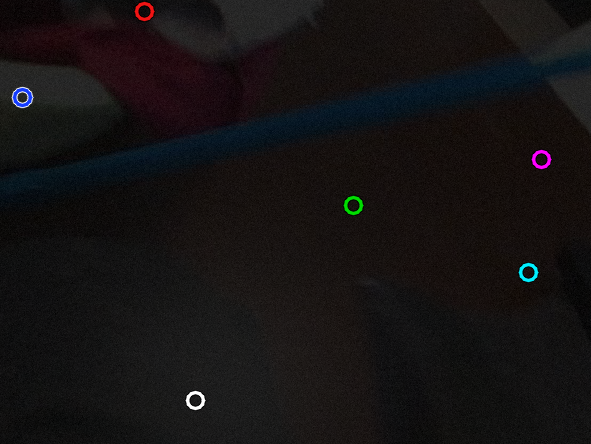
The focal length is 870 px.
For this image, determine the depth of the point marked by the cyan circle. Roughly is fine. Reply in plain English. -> It's about 49 cm away.
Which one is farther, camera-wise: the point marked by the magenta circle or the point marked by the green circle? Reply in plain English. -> I think the point marked by the magenta circle.
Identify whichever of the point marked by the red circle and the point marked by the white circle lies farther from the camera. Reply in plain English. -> My answer is the point marked by the red circle.
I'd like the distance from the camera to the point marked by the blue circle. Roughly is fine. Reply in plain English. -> It's roughly 26 cm from the lens.
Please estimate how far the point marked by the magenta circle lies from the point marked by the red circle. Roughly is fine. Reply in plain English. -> Estimated: 36 cm.
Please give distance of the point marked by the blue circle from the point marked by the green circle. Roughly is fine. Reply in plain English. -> Straight line: 22 cm.
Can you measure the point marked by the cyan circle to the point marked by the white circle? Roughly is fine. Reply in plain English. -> ~43 cm
